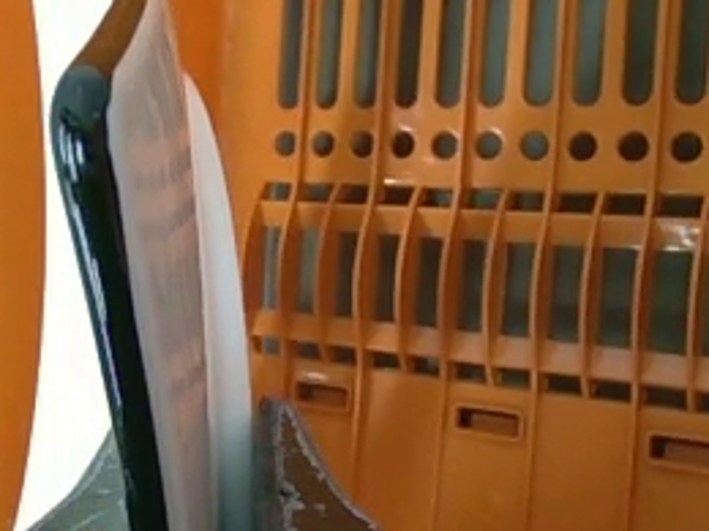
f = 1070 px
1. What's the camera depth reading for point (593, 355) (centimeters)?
~34.6 cm
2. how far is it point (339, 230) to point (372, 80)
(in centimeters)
~5.5 cm
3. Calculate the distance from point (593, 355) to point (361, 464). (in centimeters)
~9.4 cm
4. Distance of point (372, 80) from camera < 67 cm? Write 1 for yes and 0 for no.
1
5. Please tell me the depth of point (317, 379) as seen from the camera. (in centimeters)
~39.5 cm
